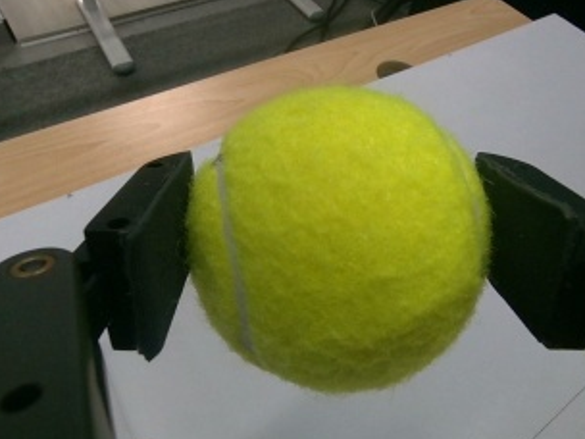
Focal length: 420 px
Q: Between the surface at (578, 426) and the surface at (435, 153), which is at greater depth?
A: surface at (578, 426)
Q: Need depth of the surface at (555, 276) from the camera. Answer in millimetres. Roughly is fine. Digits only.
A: 76
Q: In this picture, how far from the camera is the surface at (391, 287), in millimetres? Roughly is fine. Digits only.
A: 62
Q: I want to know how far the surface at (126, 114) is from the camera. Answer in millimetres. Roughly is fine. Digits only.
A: 393
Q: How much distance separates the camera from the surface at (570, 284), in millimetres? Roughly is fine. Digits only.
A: 74
